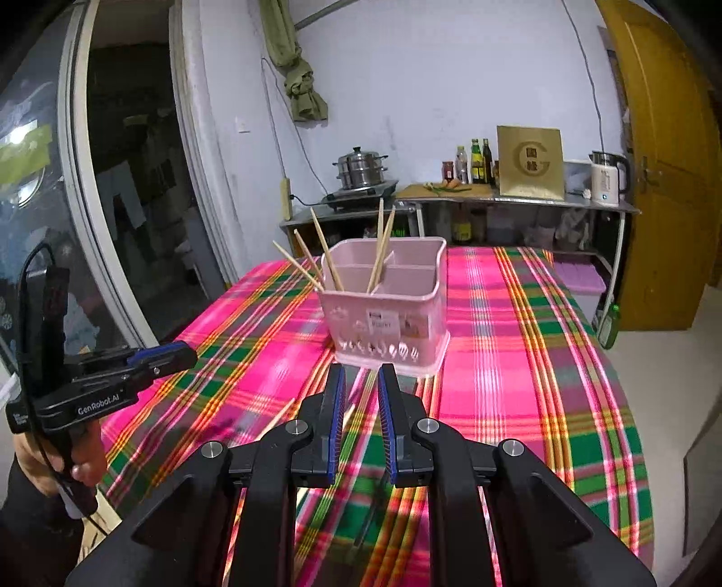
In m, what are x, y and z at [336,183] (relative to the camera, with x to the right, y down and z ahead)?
(-0.149, -0.794, 1.718)

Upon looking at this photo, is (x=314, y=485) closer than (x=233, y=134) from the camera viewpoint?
Yes

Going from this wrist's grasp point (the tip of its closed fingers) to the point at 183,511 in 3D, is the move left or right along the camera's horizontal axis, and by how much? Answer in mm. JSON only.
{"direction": "left", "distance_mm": 43}

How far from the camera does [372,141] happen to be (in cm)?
148.4

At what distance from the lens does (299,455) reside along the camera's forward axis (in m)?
0.07

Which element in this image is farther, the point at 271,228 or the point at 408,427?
the point at 271,228

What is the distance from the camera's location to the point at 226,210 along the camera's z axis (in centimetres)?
116.8

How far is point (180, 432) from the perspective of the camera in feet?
0.97

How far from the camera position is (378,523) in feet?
0.59

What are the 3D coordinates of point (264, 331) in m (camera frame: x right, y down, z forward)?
(-0.172, 0.051, 0.483)

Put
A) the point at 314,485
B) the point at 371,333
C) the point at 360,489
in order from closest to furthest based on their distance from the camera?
1. the point at 314,485
2. the point at 360,489
3. the point at 371,333

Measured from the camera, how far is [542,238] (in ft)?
4.09

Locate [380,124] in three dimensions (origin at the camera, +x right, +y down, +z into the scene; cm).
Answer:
(12.5, -106.5, 141.4)

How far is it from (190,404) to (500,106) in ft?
5.79

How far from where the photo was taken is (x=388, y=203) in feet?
4.18

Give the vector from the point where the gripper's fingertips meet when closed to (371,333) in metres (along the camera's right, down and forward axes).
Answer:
(0.013, -0.001, 0.198)

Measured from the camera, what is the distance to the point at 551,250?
1240 millimetres

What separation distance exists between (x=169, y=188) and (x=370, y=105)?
2.36m

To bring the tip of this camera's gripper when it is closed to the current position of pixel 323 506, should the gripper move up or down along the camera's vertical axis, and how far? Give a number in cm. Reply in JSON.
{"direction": "down", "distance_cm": 14.9}

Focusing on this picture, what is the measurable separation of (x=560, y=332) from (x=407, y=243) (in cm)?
25.5

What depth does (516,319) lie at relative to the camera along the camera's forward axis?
0.37m

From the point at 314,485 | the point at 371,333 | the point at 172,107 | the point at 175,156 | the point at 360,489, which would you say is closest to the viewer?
the point at 314,485

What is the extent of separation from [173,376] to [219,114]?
3.979 feet

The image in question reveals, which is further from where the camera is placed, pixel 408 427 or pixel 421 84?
pixel 421 84

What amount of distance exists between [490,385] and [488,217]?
132.9 cm

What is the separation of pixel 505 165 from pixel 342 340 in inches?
41.70

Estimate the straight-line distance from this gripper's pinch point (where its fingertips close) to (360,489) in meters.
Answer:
0.16
